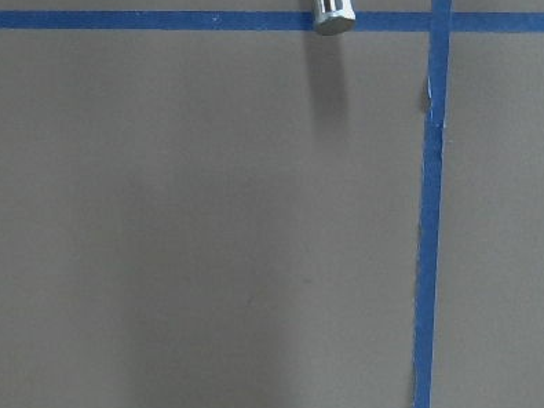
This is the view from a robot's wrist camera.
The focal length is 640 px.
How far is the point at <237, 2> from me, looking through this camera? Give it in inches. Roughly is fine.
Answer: 14 inches.
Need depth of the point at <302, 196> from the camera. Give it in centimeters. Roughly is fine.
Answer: 34 centimeters.
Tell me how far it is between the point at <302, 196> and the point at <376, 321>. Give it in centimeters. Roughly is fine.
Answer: 8 centimeters.
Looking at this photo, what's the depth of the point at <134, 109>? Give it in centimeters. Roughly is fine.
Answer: 35 centimeters.
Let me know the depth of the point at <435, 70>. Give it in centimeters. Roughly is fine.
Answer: 33 centimeters.
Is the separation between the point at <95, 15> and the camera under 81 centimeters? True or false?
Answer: True.
